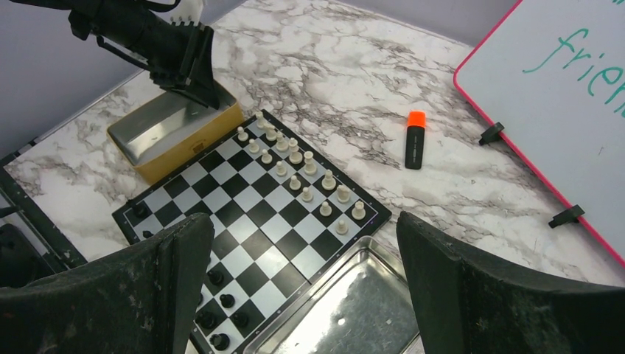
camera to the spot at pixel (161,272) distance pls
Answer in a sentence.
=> The spot at pixel (161,272) has a depth from the camera of 100 mm.
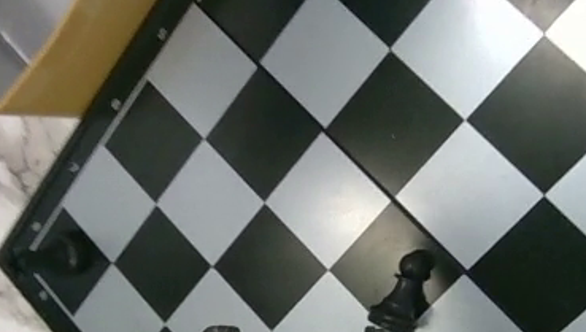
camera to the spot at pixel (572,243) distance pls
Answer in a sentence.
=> The spot at pixel (572,243) has a depth from the camera of 190 mm.
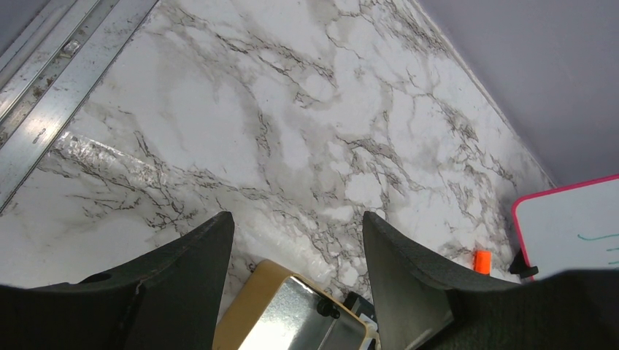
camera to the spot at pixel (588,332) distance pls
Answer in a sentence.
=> The spot at pixel (588,332) has a depth from the camera of 33 mm.
